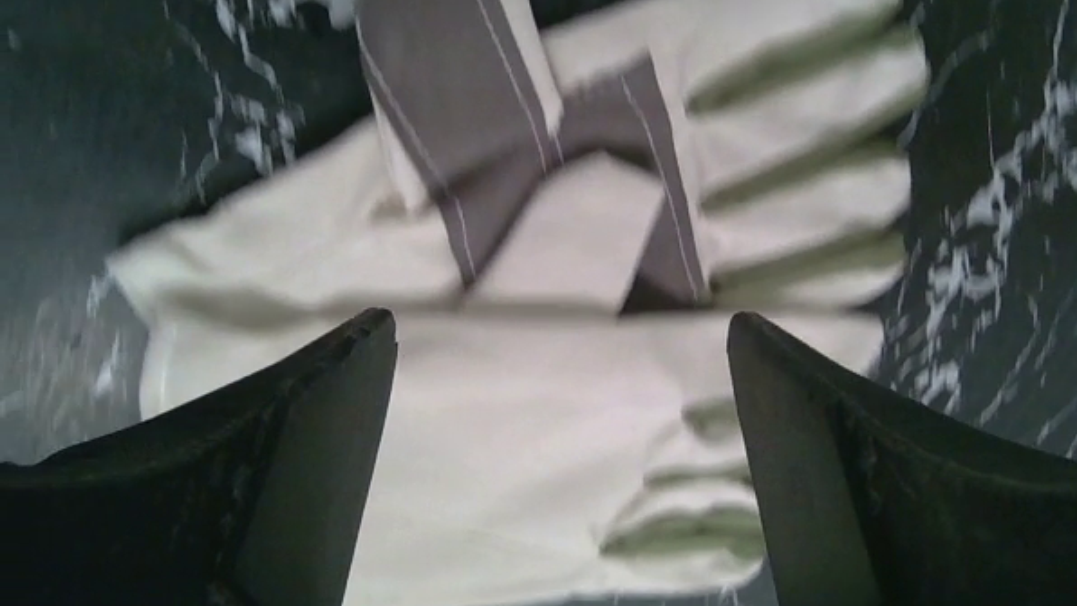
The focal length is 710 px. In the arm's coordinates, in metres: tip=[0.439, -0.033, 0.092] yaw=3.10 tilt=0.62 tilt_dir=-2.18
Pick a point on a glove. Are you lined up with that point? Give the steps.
Glove: pixel (519, 104)
Spot straight below the gripper: (482, 225)
Error right in the picture ~ 0.011 m
Error up in the picture ~ 0.035 m
Picture right, in the arm's axes = (cos(yaw), sin(yaw)) = (cos(3.10), sin(3.10)) = (-0.999, 0.042)
Picture up, in the arm's axes = (-sin(yaw), cos(yaw)) = (-0.042, -0.999)
Move = error right * picture right + error up * picture up = 0.011 * (-0.999, 0.042) + 0.035 * (-0.042, -0.999) = (-0.012, -0.035) m
Goal = tip + move = (0.439, -0.033) + (-0.012, -0.035) = (0.427, -0.068) m
Distance to move = sqrt((-0.012)**2 + (-0.035)**2) = 0.037 m
Lined up (within 0.02 m)? 0.037 >= 0.02, so no
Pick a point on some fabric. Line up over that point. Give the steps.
Fabric: pixel (564, 458)
Spot straight below the gripper: (482, 225)
Error right in the picture ~ 0.025 m
Error up in the picture ~ -0.089 m
Picture right, in the arm's axes = (cos(yaw), sin(yaw)) = (cos(3.10), sin(3.10)) = (-0.999, 0.042)
Picture up, in the arm's axes = (-sin(yaw), cos(yaw)) = (-0.042, -0.999)
Move = error right * picture right + error up * picture up = 0.025 * (-0.999, 0.042) + (-0.089) * (-0.042, -0.999) = (-0.021, 0.090) m
Goal = tip + move = (0.439, -0.033) + (-0.021, 0.090) = (0.418, 0.057) m
Distance to move = sqrt((-0.021)**2 + 0.090**2) = 0.092 m
Lined up before the move (within 0.02 m)? 0.092 >= 0.02, so no
